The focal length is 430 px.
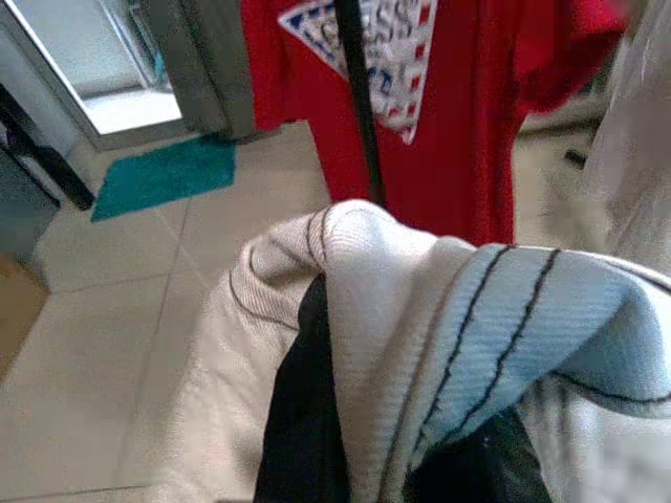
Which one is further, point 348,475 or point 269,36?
point 269,36

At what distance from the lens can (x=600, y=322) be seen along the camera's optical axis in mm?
56

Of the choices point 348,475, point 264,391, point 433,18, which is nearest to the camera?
point 348,475

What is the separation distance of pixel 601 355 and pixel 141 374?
1.01m

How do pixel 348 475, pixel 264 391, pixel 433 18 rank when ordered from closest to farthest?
pixel 348 475 < pixel 264 391 < pixel 433 18

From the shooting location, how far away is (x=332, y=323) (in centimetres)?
6.6

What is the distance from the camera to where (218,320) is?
0.374 ft

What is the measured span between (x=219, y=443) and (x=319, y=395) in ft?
0.18

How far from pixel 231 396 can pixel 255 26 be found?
0.51 metres

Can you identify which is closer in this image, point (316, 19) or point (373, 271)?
point (373, 271)

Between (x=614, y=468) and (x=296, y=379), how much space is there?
0.06m

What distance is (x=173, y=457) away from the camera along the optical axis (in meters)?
0.10

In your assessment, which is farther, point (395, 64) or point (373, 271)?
point (395, 64)

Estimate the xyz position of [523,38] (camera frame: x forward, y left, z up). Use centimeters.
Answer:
(41.7, -18.1, 21.1)

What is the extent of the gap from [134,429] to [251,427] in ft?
2.96

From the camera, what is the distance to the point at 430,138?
549mm

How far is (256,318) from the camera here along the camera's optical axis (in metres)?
0.11

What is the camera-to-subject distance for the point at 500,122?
49.6 centimetres

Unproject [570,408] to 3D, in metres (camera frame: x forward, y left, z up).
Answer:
(0.077, -0.042, -0.029)

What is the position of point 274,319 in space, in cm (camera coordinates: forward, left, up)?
(10.4, 1.6, -1.7)

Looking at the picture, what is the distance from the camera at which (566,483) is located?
0.265ft

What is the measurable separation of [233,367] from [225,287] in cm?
2.1

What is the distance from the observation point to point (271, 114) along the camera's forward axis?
1.896ft
